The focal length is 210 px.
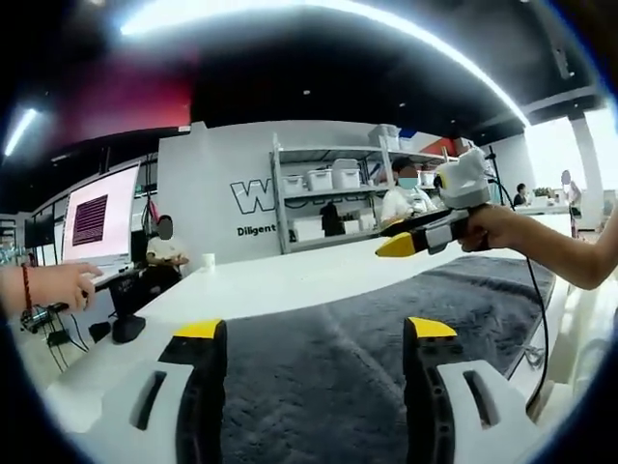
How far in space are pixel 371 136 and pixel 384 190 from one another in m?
0.940

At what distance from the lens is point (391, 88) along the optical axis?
2.313 meters

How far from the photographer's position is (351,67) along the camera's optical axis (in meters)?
1.899

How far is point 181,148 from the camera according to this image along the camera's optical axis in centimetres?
227.7

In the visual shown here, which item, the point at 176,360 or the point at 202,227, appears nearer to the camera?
the point at 176,360

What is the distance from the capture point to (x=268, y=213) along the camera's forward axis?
2.832 meters

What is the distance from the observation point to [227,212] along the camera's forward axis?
2.641 m

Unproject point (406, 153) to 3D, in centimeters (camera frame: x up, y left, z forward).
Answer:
(120.0, -143.3, 274.9)

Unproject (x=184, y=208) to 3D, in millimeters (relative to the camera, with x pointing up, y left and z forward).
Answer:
(307, 1689, 2324)

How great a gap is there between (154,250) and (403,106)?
13.527 feet

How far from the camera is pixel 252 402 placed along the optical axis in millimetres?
135

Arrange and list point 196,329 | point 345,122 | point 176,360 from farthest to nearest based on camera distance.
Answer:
point 345,122, point 196,329, point 176,360

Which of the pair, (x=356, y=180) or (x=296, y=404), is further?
(x=356, y=180)

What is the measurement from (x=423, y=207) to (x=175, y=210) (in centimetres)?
283.9

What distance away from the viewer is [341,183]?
8.079ft

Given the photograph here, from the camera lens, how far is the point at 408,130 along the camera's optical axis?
11.536ft

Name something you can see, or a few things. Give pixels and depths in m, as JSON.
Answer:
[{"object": "white table", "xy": [280, 285], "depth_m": 0.559}]

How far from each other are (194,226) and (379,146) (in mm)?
2838
